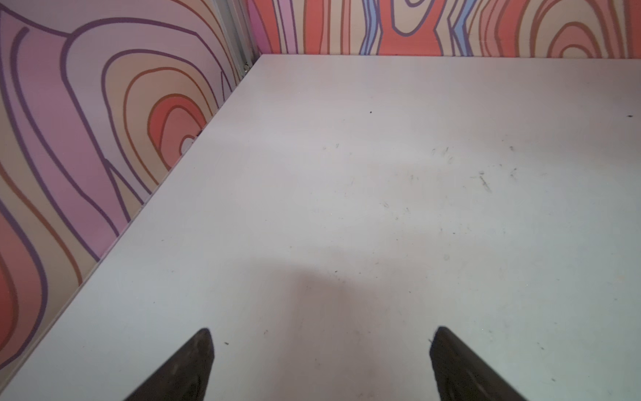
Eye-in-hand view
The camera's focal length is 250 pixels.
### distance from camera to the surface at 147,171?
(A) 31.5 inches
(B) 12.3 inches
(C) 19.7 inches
B

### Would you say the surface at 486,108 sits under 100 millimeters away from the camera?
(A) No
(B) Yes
A

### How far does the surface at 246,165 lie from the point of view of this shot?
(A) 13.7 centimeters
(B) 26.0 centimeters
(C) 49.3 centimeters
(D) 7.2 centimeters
B

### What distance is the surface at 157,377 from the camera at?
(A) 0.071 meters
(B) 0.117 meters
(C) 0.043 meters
A

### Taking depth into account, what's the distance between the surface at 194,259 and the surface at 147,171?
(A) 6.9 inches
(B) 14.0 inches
A

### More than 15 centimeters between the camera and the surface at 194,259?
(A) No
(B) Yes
B

